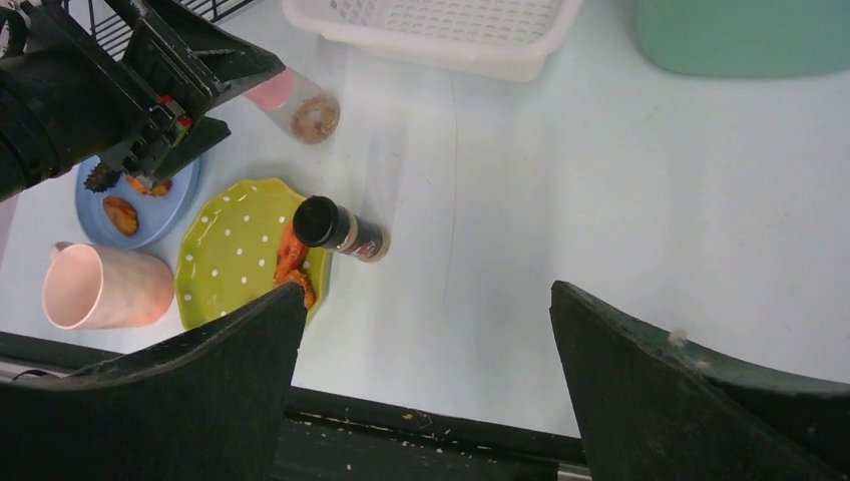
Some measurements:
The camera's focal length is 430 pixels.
Would a 100 millimeters slot accommodate the cup at pixel column 107, row 290 widthwise? Yes.
For my depth test, please say which of the cup at pixel column 107, row 290 and the blue plate is the farther object. The blue plate.
Estimate how far the cup at pixel column 107, row 290 lies from the blue plate at pixel column 160, row 210 in the physical scene. 133 millimeters.
